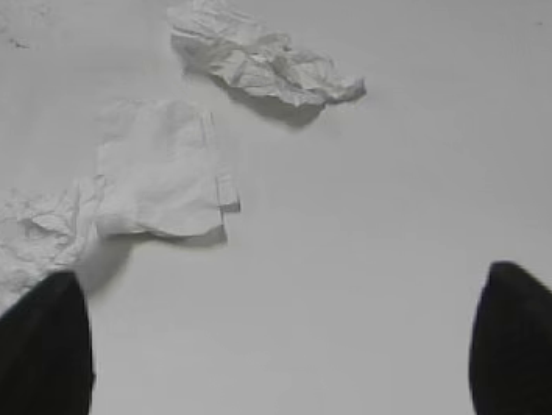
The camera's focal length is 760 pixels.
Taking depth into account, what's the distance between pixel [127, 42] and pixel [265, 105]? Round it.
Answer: 0.09 m.
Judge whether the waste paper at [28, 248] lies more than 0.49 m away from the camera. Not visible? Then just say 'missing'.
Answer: No.
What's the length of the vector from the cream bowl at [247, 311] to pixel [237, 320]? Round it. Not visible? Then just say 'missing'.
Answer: missing
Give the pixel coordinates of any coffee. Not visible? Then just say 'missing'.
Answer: missing
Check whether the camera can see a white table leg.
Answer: No.
